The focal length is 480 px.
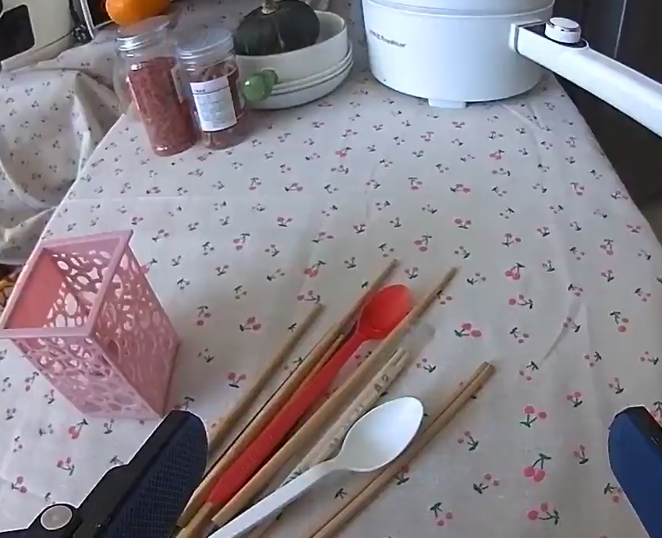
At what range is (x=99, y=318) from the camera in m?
0.23

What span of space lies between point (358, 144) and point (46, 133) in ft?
1.65

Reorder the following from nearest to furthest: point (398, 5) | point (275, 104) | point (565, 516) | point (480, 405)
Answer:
point (565, 516), point (480, 405), point (398, 5), point (275, 104)

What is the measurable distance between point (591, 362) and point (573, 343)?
1.9 centimetres

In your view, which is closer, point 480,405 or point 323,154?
point 480,405

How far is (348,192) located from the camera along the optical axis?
16.69 inches

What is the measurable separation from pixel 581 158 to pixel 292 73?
0.31 metres

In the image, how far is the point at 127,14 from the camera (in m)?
0.47

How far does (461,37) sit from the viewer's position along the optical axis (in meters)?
0.43

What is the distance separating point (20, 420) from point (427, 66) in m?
0.50

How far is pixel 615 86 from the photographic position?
334 millimetres

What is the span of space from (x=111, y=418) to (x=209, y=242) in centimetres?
17.0

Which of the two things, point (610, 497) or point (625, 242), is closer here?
point (610, 497)

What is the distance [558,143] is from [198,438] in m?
0.46

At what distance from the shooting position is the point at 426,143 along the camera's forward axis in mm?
462

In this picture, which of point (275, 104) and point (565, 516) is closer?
point (565, 516)

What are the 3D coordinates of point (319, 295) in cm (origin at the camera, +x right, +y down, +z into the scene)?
(-0.9, 1.9, 34.6)

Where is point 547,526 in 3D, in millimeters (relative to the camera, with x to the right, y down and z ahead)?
(108, 136, 206)

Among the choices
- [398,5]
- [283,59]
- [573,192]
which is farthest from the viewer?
[283,59]

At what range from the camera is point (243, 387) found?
0.30 m

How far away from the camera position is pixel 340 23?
52.7 cm

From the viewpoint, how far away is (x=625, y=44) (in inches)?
18.78

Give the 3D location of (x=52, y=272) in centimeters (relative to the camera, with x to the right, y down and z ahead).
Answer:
(-18.7, 0.2, 28.2)
